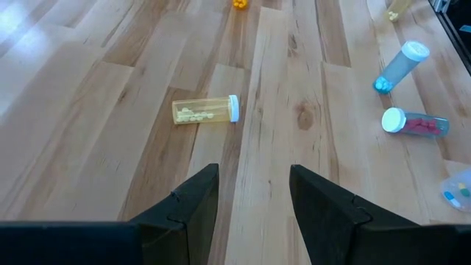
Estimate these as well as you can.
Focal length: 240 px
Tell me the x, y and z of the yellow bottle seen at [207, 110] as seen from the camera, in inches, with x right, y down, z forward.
(-1.2, -1.0, 9.8)
